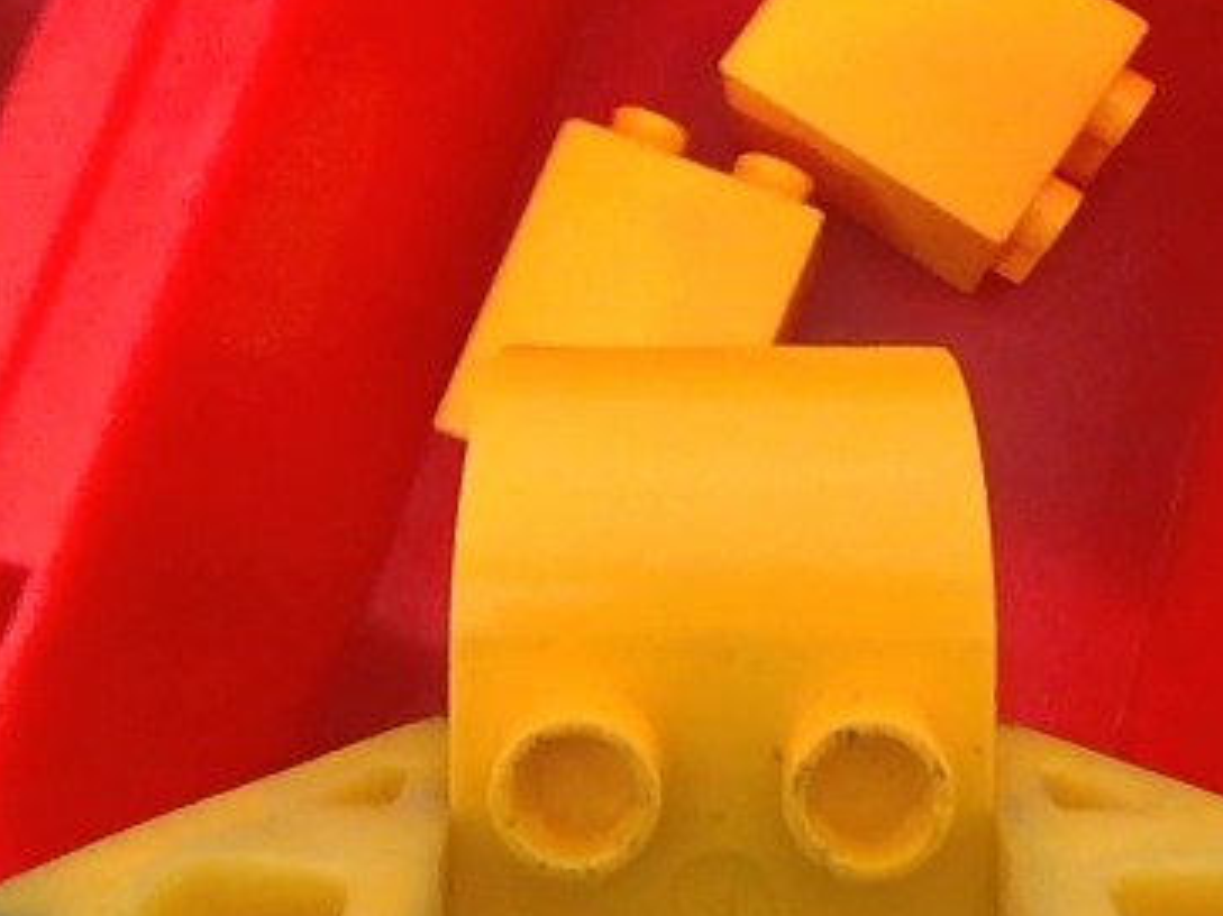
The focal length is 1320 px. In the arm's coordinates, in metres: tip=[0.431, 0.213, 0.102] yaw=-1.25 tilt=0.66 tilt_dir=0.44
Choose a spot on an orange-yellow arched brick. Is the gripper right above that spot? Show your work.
Orange-yellow arched brick: pixel (722, 543)
Spot straight below the gripper: (740, 791)
Offset right in the image ≈ 0.001 m
Offset up in the image ≈ 0.016 m
Image right, in the arm's axes = (cos(yaw), sin(yaw)) = (cos(-1.25), sin(-1.25)) = (0.315, -0.949)
Image up, in the arm's axes = (-sin(yaw), cos(yaw)) = (0.949, 0.315)
Move = offset right * image right + offset up * image up = 0.001 * (0.315, -0.949) + 0.016 * (0.949, 0.315) = (0.015, 0.004) m
Target = tip + move = (0.431, 0.213) + (0.015, 0.004) = (0.446, 0.217) m
Length of the move = sqrt(0.015^2 + 0.004^2) = 0.016 m
Lined up (within 0.02 m)? 0.016 < 0.02, so yes
